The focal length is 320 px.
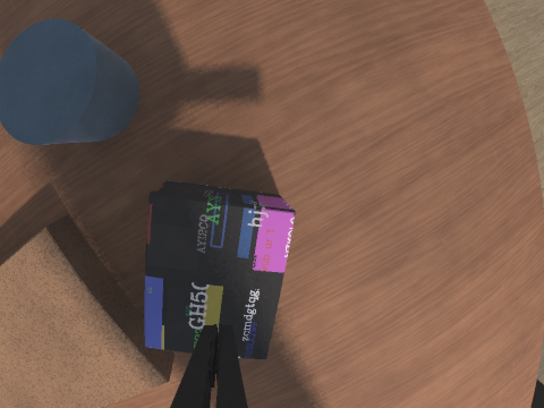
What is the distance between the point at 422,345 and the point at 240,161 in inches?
7.44

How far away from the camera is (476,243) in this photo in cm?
19.4

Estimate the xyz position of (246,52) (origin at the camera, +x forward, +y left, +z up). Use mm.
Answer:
(149, 12, 78)

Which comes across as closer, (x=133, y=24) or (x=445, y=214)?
(x=133, y=24)

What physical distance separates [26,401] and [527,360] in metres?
0.478

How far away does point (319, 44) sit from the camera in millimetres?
153

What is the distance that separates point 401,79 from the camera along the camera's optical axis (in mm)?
163

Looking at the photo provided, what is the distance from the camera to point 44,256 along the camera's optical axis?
0.417 feet

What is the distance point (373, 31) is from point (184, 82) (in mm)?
109

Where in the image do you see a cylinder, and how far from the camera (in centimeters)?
[64,86], 8.9 centimeters

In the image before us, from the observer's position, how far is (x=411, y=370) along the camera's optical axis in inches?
8.27

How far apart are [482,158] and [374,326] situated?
0.135 m

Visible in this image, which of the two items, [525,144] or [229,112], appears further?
[525,144]

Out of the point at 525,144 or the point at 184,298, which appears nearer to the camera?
the point at 184,298

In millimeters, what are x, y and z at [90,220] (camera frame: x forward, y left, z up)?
(154, 100, -9)

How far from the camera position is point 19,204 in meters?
0.145

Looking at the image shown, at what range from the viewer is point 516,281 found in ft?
0.692

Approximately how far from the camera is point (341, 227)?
175 mm

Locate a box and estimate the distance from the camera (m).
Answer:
[214, 265], 0.127 m
